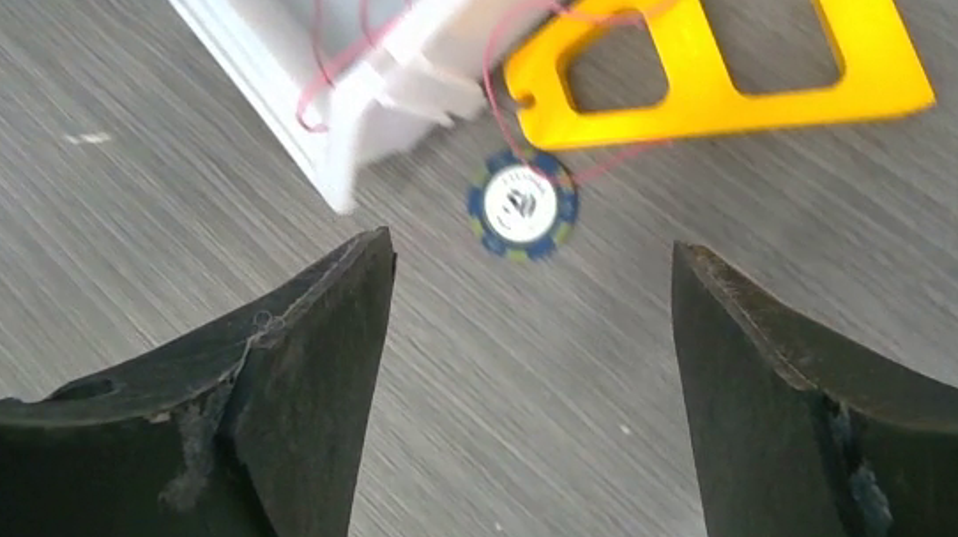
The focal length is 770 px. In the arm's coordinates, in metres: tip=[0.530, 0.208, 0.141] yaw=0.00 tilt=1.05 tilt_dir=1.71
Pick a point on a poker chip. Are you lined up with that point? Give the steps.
Poker chip: at (520, 196)
Spot straight below the gripper: (618, 267)
Offset right in the image: about -0.034 m
Offset up in the image: about 0.025 m
Image right, in the arm's axes = (cos(yaw), sin(yaw)) = (cos(0.00), sin(0.00)) = (1.000, 0.000)
Image up, in the arm's axes = (-sin(yaw), cos(yaw)) = (0.000, 1.000)
Move = offset right * image right + offset up * image up = -0.034 * (1.000, 0.000) + 0.025 * (0.000, 1.000) = (-0.034, 0.025) m
New position = tip + move = (0.530, 0.208) + (-0.034, 0.025) = (0.496, 0.233) m
Length of the move = sqrt((-0.034)^2 + 0.025^2) = 0.042 m
Lined up (within 0.02 m)? 0.042 >= 0.02, so no
